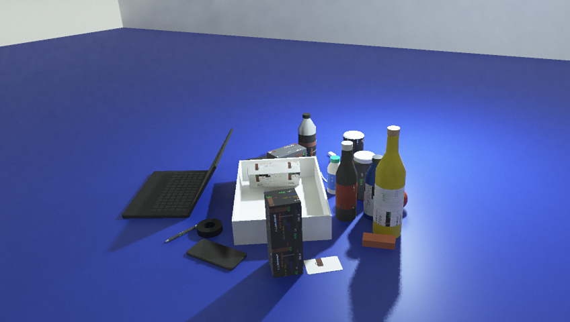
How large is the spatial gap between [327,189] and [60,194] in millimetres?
895

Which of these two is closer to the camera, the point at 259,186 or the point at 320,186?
the point at 320,186

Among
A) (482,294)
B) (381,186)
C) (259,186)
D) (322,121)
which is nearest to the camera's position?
(482,294)

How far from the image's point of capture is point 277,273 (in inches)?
40.13

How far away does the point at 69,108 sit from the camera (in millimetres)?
2379

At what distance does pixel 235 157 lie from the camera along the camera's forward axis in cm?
168.0

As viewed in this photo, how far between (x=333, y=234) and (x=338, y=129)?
81.9 centimetres

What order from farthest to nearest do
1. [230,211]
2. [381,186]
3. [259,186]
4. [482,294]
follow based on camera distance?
1. [259,186]
2. [230,211]
3. [381,186]
4. [482,294]

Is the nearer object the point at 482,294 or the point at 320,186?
the point at 482,294

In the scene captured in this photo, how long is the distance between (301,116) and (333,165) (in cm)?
78.4

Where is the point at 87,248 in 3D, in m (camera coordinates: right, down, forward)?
(-0.531, 0.236, 1.165)

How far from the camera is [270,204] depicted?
0.95 meters

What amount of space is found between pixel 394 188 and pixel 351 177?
136 millimetres

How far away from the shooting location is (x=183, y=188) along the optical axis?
1434 mm

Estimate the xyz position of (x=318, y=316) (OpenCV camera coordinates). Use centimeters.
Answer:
(7.0, 32.8, 90.7)

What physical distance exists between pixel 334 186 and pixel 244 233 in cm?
36.8

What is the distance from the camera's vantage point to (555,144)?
1668 mm

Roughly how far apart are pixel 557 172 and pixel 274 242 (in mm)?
1067

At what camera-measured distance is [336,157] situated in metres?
1.35

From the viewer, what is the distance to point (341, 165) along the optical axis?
118.0 centimetres

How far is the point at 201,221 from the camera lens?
123.0 cm

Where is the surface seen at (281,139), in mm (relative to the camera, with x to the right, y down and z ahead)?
(-16, -89, 1827)
